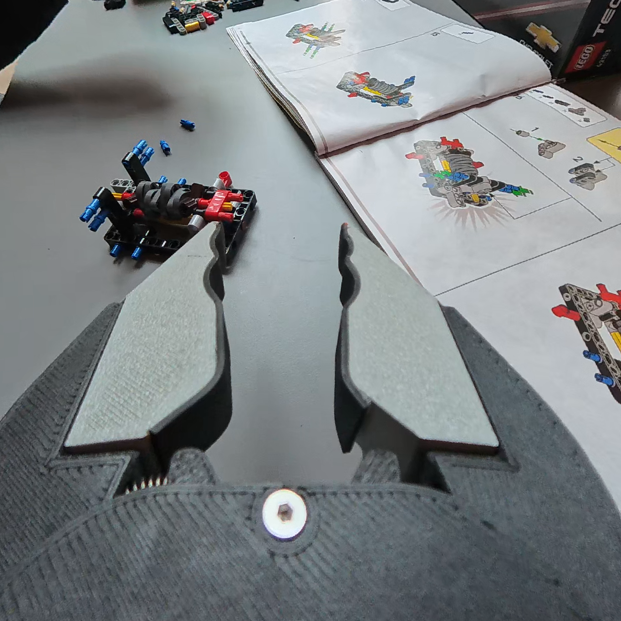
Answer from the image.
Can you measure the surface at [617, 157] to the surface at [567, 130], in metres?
Approximately 0.035 metres.
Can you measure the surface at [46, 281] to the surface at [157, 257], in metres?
Approximately 0.071 metres.
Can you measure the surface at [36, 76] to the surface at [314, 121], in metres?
Approximately 0.348 metres.
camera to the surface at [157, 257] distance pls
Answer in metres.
Approximately 0.221 metres.
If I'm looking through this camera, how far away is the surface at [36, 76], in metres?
Approximately 0.355 metres.
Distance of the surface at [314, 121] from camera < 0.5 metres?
Yes.
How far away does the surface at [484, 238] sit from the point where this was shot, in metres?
Approximately 0.207 metres.
